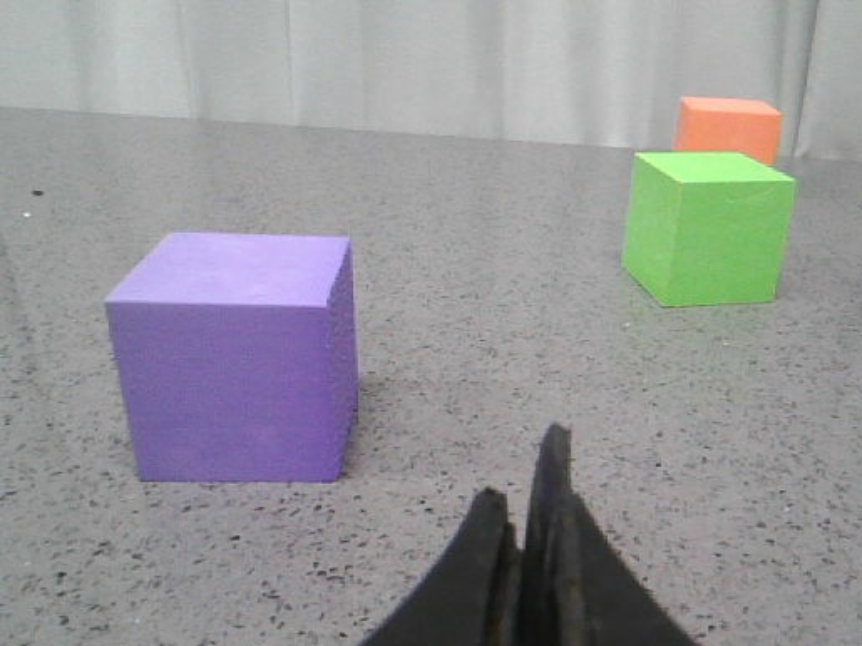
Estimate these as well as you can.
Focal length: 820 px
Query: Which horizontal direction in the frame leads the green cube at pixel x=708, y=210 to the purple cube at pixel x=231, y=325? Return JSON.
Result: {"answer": "left"}
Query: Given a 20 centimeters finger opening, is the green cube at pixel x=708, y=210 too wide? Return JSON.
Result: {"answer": false}
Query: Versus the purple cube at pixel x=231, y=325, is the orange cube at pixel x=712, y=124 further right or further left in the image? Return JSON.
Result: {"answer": "right"}
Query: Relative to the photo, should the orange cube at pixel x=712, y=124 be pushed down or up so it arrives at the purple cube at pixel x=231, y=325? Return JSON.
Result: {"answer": "down"}
